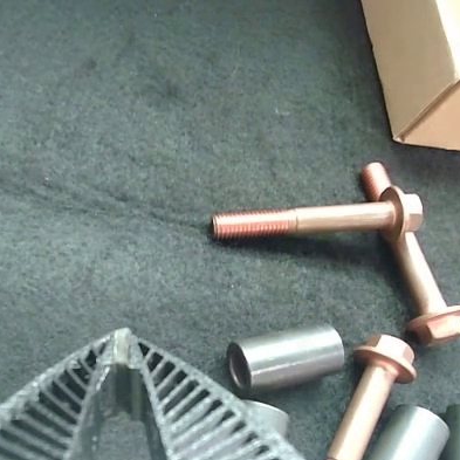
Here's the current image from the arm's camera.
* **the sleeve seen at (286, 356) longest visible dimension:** 4 cm
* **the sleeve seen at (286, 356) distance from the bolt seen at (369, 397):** 3 cm
